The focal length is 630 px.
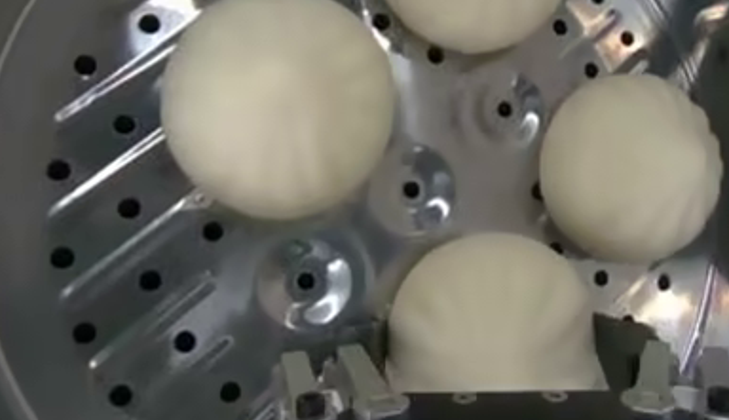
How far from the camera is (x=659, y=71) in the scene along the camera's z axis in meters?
0.26

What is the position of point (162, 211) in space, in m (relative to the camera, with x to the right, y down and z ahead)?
(-0.067, 0.000, 0.225)

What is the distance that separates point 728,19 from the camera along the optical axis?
0.23 m

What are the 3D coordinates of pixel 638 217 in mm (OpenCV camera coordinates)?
(102, 3, 220)

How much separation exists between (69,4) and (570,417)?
0.20m

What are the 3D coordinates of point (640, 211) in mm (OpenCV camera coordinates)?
(102, 1, 219)

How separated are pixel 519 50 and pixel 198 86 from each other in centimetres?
13.0

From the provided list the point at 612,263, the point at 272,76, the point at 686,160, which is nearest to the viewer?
the point at 272,76

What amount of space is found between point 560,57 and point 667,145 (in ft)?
0.21

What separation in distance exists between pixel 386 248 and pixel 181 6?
113mm

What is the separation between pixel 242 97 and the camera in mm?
188

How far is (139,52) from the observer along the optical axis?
22.7 cm

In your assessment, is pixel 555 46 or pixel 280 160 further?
pixel 555 46

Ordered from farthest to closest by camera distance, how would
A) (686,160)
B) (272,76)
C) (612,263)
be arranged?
(612,263) → (686,160) → (272,76)

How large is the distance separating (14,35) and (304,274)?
0.12 metres

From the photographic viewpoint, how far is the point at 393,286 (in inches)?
9.35

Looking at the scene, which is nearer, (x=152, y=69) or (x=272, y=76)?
(x=272, y=76)

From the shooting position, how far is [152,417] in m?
0.22

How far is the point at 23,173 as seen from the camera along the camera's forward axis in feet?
0.71

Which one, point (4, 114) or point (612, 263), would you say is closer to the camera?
point (4, 114)

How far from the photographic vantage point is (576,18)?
25.5cm

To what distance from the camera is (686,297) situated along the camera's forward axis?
0.834ft

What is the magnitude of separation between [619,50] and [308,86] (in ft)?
0.48
